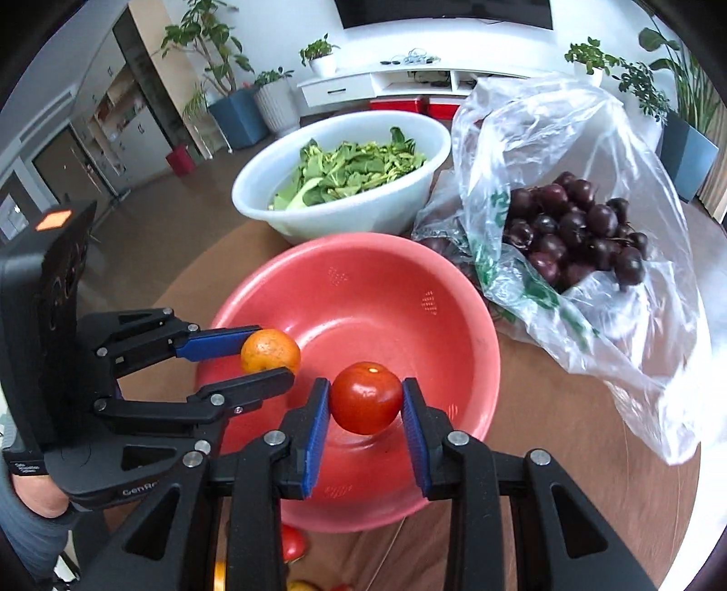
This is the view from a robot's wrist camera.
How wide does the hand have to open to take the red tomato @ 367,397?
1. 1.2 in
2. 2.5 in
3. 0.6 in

1

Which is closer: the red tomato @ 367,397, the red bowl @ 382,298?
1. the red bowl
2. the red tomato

2

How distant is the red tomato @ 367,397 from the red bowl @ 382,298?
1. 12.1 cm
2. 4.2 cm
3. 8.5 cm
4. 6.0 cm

1

